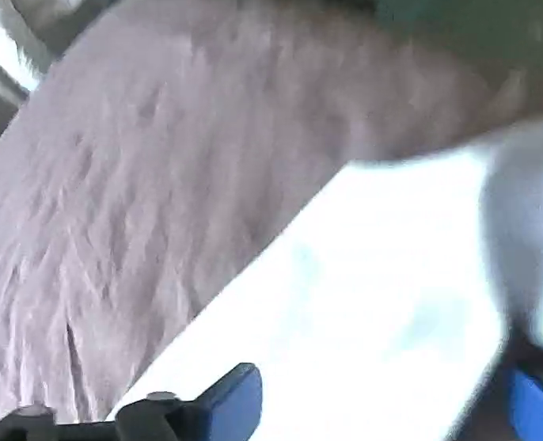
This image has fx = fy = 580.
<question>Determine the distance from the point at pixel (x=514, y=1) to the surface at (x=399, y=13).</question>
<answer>~22.6 cm</answer>
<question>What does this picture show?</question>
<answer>It is a blurry close-up of a bright white surface next to wrinkled brownish-mauve fabric, with dark and blue gripper parts at the edge.</answer>
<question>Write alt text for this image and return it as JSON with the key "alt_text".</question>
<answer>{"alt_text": "Blurry close-up of wrinkled mauve-brown cloth beside a bright white surface, with black and blue parts at the bottom edge"}</answer>
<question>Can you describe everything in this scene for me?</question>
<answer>A wrinkled, brownish-mauve fabric covers much of the view, with a bright white, overexposed surface lying against it. Dark and blue parts, probably the gripper's, show along the bottom edge and at the lower right, and there is a blurry dark green area at the top right. The whole picture is soft and blurred.</answer>
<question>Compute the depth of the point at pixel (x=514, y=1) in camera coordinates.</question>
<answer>~95.5 cm</answer>
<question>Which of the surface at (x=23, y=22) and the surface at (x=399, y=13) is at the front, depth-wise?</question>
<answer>The surface at (x=23, y=22)</answer>
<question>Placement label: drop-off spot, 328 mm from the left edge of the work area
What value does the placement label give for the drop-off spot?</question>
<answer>The label gives 328 mm.</answer>
